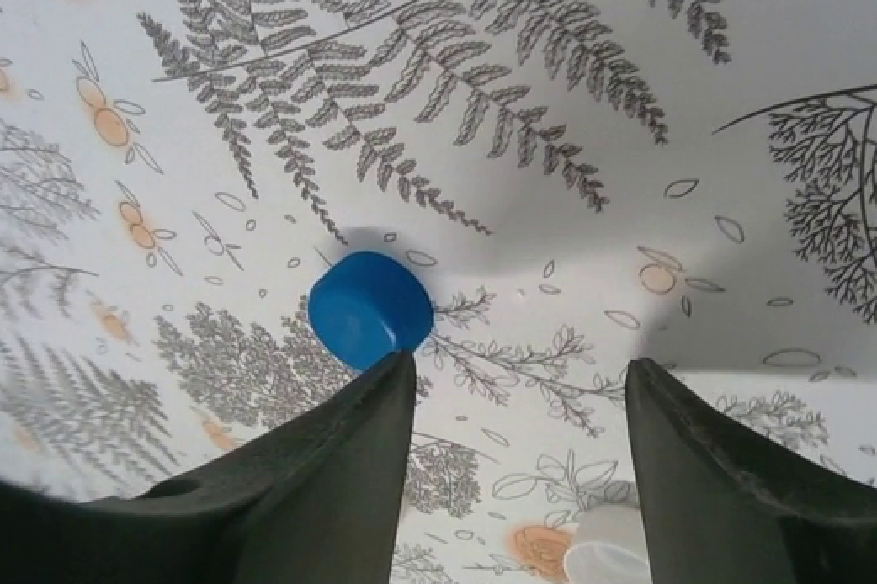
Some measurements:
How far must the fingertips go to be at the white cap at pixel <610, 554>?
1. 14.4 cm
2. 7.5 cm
2. 7.5 cm

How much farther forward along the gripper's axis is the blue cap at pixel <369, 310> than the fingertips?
1.7 cm

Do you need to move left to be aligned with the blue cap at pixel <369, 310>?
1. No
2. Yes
2. Yes

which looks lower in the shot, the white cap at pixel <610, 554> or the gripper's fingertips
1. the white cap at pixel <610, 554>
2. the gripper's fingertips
1. the white cap at pixel <610, 554>

